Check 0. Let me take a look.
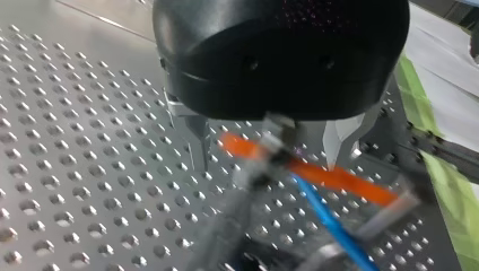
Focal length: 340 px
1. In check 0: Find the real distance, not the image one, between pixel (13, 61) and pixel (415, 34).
73.0 cm
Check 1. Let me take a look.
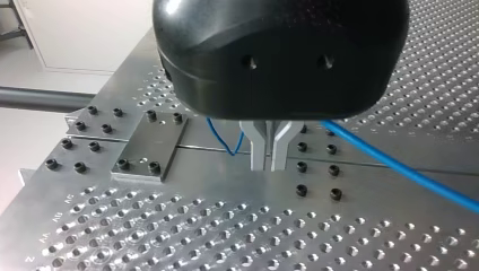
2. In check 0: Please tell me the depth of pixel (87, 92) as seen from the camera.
27.5 cm
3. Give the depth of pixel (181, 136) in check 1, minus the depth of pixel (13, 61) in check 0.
9.9 cm
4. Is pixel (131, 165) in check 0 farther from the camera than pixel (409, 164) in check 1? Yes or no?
no
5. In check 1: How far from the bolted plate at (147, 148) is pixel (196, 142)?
5.0 cm
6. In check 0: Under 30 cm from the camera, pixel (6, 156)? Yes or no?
yes
